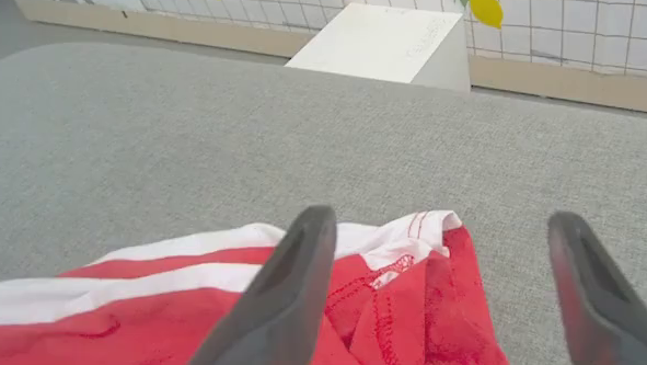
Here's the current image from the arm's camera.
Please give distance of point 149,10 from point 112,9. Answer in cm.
13.2 centimetres
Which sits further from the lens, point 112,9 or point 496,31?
point 112,9
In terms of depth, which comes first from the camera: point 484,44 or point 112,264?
point 112,264
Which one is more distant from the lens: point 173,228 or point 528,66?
point 528,66
